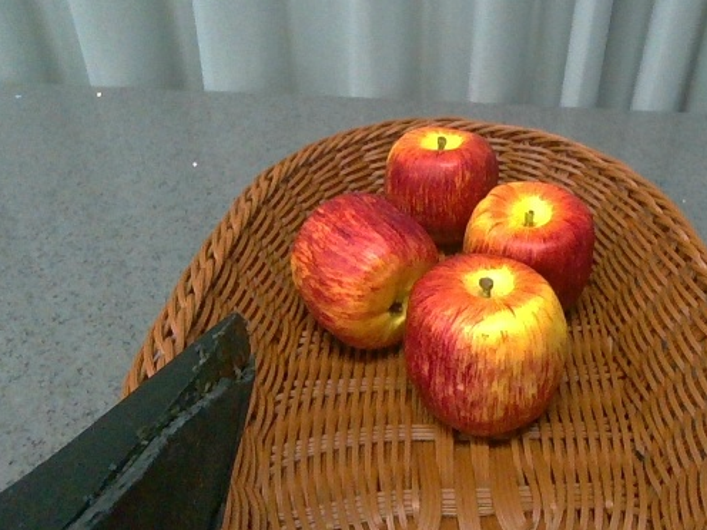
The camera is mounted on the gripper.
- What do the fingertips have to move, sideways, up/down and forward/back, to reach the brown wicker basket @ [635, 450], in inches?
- 3.2 inches to the right; 5.6 inches down; 3.1 inches forward.
